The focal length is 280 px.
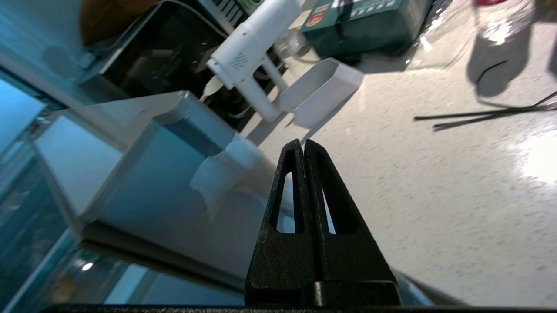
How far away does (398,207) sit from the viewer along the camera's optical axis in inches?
13.86

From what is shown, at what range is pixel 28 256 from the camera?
0.59 meters

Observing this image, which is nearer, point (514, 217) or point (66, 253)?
point (514, 217)

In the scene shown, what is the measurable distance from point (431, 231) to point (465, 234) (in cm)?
3.3

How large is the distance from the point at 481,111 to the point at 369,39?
254 mm

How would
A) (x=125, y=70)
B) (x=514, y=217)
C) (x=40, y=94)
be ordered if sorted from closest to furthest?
(x=514, y=217) → (x=40, y=94) → (x=125, y=70)

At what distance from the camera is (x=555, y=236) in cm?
25.2

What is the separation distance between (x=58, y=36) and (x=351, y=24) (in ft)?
3.49

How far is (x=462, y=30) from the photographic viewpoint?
448 millimetres

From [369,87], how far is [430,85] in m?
0.11

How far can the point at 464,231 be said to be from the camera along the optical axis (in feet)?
0.97

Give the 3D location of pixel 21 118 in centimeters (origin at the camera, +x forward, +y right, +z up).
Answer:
(49.2, -45.2, 7.2)

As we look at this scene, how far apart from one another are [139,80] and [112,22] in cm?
18.2

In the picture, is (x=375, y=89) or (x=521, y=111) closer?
(x=521, y=111)

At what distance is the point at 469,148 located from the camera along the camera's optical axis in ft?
1.12

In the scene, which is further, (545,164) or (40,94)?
(40,94)

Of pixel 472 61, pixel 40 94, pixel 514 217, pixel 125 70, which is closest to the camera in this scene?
pixel 514 217

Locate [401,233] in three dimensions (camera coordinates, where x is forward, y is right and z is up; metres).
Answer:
(0.333, 0.148, -0.090)

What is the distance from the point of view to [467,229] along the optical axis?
0.29 metres

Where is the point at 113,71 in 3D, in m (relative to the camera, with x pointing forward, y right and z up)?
(0.775, -0.457, 0.243)

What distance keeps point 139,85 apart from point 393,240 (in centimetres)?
80.1

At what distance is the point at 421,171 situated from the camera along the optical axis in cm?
36.0

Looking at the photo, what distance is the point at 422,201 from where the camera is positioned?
339 mm
